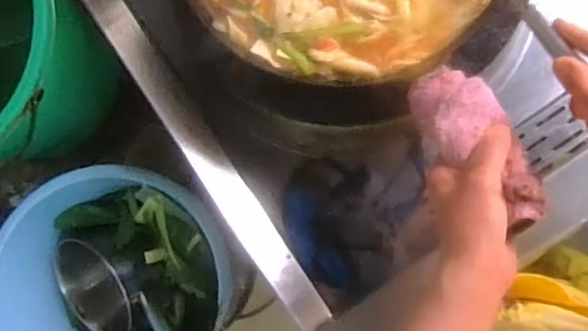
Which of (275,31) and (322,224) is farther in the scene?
(322,224)

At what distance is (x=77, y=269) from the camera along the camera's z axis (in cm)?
92.6

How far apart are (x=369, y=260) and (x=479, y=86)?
0.249 m

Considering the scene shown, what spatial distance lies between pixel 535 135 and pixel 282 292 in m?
0.347

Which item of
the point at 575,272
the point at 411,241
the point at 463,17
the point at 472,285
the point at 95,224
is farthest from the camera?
the point at 95,224

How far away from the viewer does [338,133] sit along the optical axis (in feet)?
2.323

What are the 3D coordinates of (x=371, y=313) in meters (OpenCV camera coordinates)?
(0.083, 0.156, 0.633)

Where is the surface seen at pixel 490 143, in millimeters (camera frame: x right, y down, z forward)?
(159, -18, 475)

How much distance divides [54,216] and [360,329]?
1.480 feet

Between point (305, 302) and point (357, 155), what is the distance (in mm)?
179

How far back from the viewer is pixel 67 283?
0.912 metres

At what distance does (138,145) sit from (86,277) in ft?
0.955

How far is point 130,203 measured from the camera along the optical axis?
839mm

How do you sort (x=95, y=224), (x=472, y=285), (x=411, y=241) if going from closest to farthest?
(x=472, y=285) < (x=411, y=241) < (x=95, y=224)

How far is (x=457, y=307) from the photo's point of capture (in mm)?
434

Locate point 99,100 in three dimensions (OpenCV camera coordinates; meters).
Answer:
(-0.330, -0.112, 1.043)

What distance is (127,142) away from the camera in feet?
3.704

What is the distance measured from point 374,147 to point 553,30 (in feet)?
0.862

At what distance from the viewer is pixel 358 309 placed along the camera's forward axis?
640mm

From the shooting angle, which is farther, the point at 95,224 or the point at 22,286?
the point at 95,224

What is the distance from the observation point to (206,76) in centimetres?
71.7

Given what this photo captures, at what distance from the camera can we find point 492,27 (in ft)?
1.872

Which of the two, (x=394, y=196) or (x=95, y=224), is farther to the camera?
(x=95, y=224)
